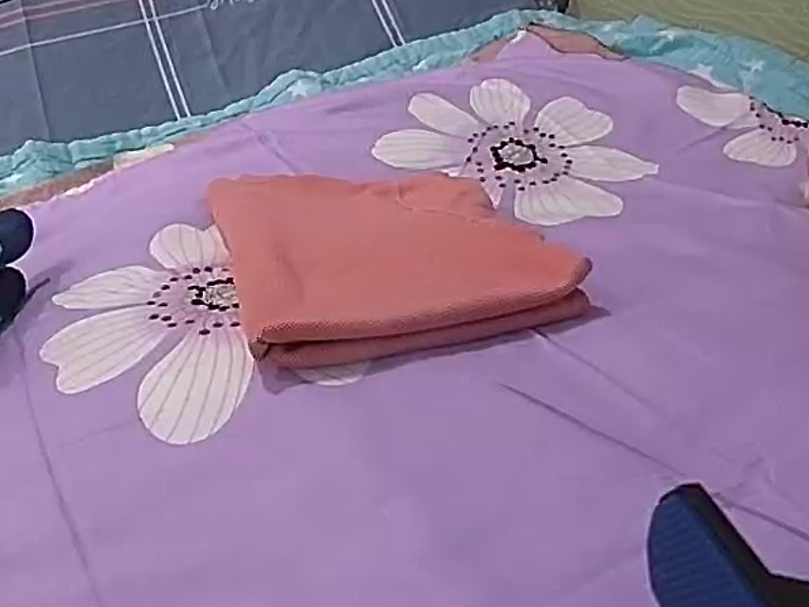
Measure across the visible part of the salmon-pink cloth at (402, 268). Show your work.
True size ≈ 20.2 cm
Endpoints: (233, 274), (588, 262)
Apparent size = √((588 - 233)² + (274 - 262)²) = 355 px
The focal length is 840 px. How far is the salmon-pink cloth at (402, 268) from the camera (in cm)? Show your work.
Depth = focal length · true size / apparent size = 840 · 20.2 / 355 = 47.8 cm
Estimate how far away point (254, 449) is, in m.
0.382
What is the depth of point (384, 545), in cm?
32.9
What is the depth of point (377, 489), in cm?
35.3
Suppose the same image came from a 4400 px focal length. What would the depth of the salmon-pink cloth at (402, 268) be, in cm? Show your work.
Depth = focal length · true size / apparent size = 4400 · 20.2 / 355 = 250.4 cm
